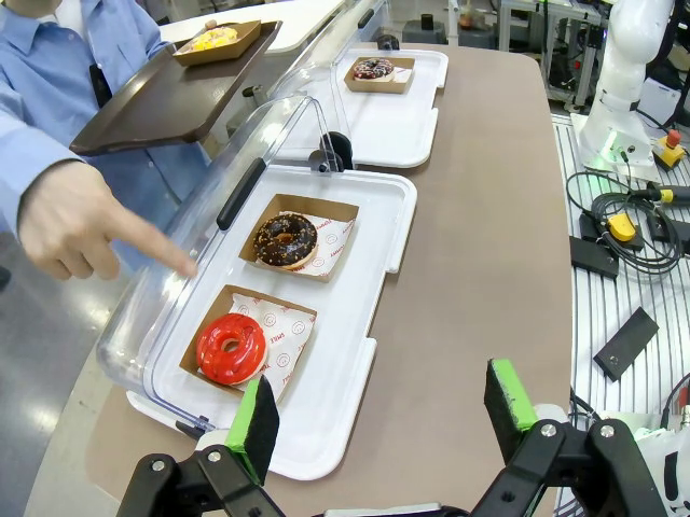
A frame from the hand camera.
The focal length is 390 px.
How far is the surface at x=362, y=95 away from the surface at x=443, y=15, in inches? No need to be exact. About 82 in apart.
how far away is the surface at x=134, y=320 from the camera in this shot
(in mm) I'd say 320 mm.
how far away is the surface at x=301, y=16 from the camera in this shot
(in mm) The surface at x=301, y=16 sits about 1237 mm away.
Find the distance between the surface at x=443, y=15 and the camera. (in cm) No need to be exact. The depth is 224 cm.
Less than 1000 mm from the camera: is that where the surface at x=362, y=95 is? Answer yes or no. yes
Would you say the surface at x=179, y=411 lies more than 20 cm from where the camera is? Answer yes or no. yes
